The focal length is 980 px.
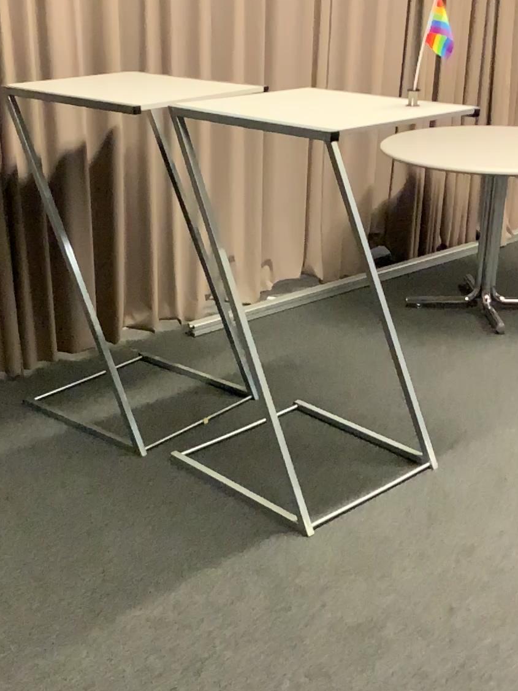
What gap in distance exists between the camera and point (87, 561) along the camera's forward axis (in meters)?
2.55

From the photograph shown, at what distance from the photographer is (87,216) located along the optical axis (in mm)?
3673

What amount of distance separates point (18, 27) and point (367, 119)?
4.71 ft

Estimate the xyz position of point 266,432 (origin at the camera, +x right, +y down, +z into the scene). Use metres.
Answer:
(0.02, 0.28, 3.19)

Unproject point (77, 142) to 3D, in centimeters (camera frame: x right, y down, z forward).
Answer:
(-67, -75, 360)

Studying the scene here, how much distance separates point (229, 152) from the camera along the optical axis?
165 inches

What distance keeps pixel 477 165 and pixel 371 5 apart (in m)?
1.11

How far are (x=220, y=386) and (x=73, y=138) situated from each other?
3.50 ft

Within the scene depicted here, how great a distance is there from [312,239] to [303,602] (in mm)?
2445

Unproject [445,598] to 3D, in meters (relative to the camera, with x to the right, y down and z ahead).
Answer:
(0.46, 0.62, 2.44)

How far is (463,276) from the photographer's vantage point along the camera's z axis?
4.91m

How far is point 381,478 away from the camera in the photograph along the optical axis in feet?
9.76

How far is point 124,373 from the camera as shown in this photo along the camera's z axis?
370 centimetres

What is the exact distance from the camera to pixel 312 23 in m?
4.21

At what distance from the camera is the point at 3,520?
2.71 m

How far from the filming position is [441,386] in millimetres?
3632
